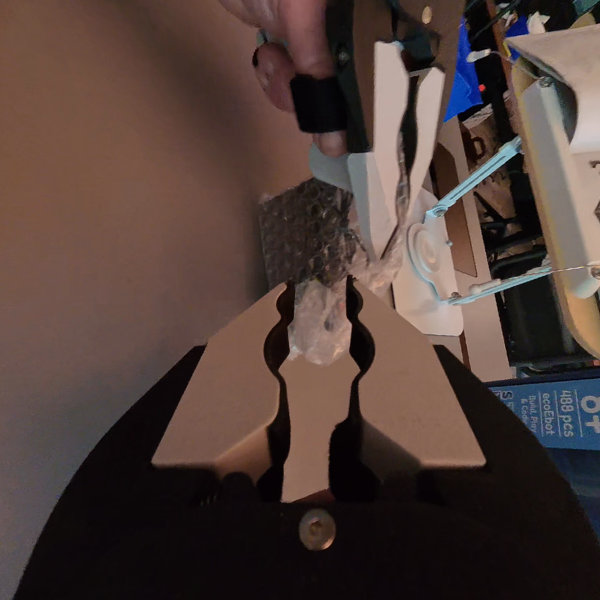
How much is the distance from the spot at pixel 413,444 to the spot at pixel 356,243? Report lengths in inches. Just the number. 5.3
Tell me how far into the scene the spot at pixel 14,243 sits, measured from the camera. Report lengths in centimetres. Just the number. 16.8
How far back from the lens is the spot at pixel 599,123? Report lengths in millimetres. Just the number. 260
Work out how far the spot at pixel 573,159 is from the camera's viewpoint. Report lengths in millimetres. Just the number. 271
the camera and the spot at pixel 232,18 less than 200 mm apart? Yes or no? no
